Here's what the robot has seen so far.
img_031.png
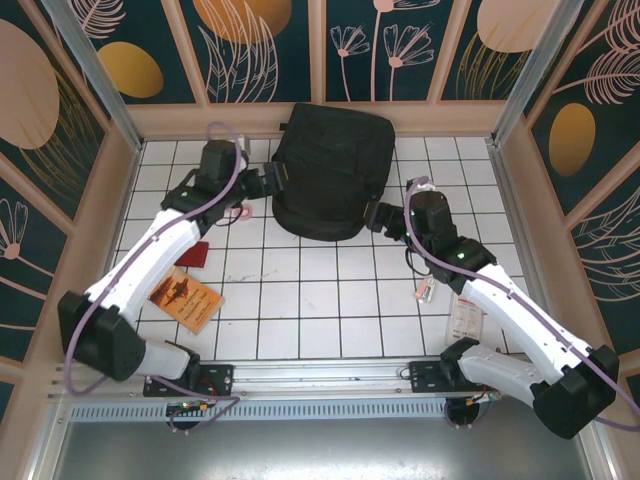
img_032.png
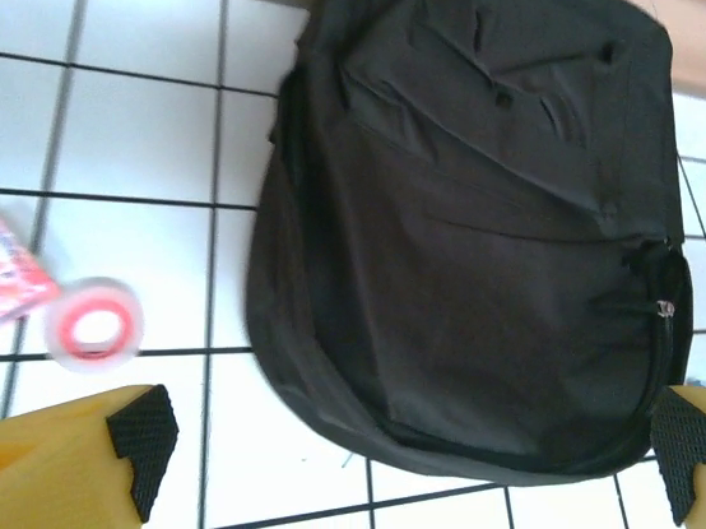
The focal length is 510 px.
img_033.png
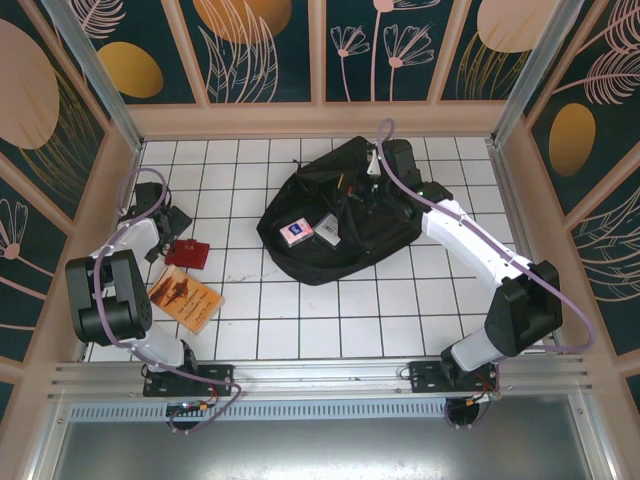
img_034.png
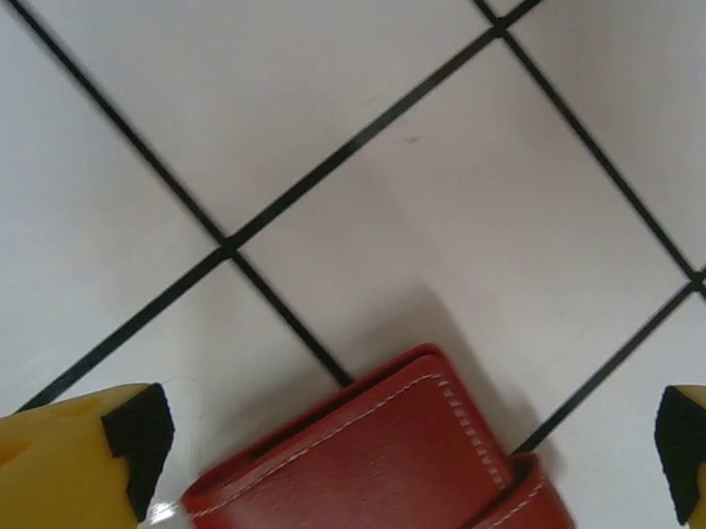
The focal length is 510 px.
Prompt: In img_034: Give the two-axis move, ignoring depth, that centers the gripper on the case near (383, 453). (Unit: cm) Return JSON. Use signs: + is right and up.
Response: {"right_cm": -0.7, "up_cm": -3.2}

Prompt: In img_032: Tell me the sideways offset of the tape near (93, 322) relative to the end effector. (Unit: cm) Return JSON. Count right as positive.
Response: {"right_cm": -18.6}

